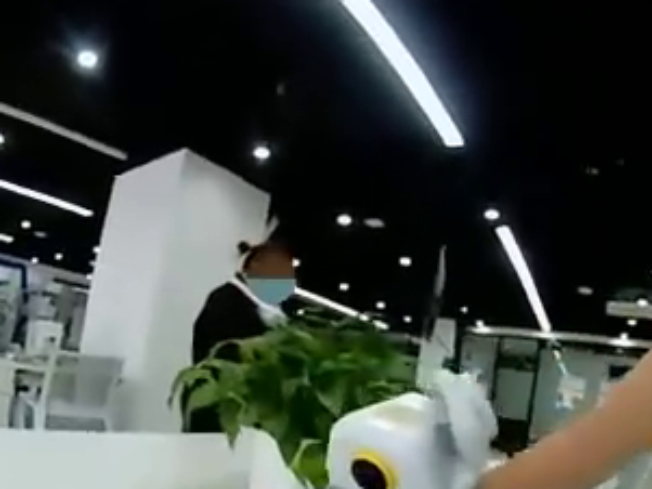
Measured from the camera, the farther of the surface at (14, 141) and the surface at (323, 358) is the surface at (14, 141).
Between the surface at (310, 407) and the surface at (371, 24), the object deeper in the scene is the surface at (371, 24).
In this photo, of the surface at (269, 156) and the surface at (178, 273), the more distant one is the surface at (269, 156).
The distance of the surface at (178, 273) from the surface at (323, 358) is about 9 feet.
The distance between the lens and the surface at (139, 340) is 10 feet.
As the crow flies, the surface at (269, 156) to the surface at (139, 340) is 6 feet.
